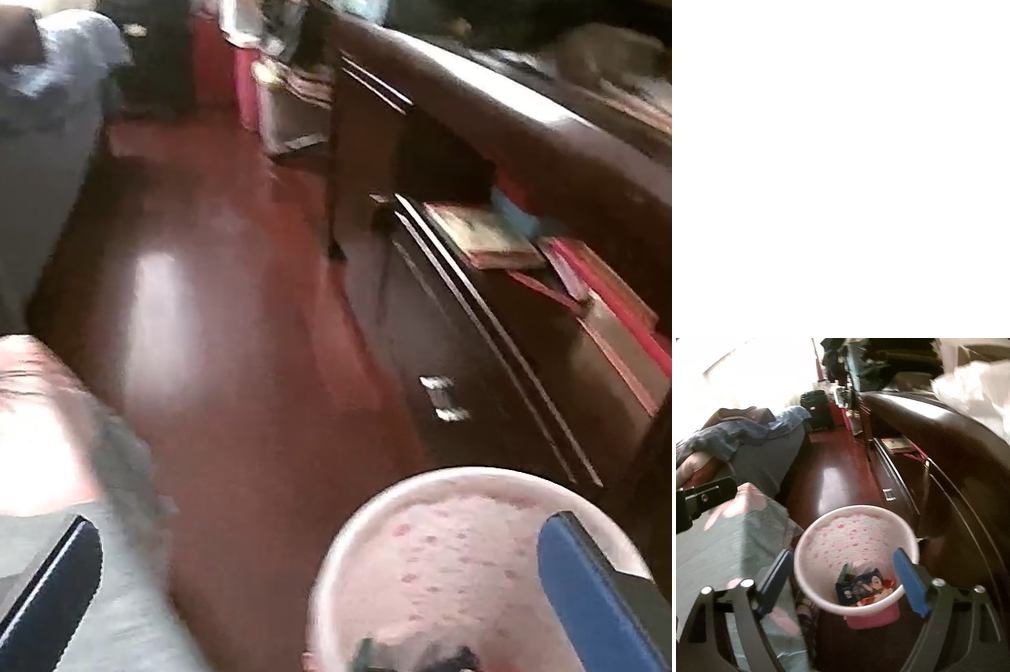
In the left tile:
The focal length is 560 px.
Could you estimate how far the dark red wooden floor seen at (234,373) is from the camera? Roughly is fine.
roughly 111 cm
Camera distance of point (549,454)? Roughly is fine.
roughly 52 cm
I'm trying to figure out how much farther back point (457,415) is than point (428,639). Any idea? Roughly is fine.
roughly 25 cm
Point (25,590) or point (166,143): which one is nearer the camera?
point (25,590)
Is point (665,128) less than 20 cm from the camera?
no
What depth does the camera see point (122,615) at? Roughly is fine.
roughly 19 cm
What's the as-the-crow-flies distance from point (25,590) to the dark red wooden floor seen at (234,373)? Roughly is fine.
roughly 105 cm
